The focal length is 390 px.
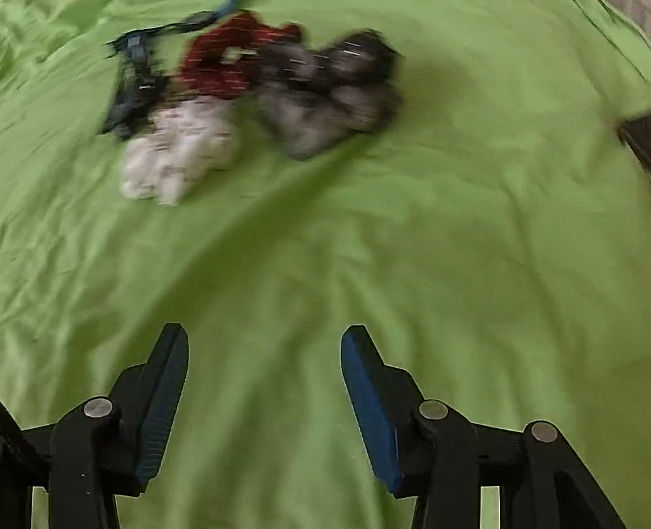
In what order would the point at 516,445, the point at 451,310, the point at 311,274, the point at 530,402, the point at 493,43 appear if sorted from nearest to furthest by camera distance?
the point at 516,445 → the point at 530,402 → the point at 451,310 → the point at 311,274 → the point at 493,43

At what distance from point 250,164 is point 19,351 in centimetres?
19.8

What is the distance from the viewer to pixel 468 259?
181 millimetres

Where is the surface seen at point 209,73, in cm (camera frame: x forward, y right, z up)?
(25.1, -8.2, 14.0)

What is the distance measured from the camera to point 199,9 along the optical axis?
41.1 cm

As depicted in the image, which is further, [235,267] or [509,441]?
[235,267]

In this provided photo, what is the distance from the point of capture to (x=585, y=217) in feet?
0.585

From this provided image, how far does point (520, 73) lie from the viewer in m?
0.240

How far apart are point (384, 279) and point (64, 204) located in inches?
9.94

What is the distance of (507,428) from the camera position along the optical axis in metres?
0.131

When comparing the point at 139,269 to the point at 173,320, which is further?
the point at 139,269

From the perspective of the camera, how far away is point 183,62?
232mm

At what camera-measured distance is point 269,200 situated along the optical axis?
20.9 cm

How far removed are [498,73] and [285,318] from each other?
0.231 m

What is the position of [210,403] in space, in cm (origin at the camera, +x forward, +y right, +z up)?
(16.0, -4.9, -6.3)

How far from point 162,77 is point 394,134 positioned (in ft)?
0.721

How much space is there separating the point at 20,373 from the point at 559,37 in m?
0.475

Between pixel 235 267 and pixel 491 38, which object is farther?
pixel 491 38

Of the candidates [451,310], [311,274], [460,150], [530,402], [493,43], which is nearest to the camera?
[530,402]

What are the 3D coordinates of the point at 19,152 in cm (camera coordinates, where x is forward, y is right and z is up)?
(31.2, -32.6, 11.7)

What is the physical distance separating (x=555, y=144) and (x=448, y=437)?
0.209 m

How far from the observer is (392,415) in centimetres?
7.6

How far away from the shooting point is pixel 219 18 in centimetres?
39.6
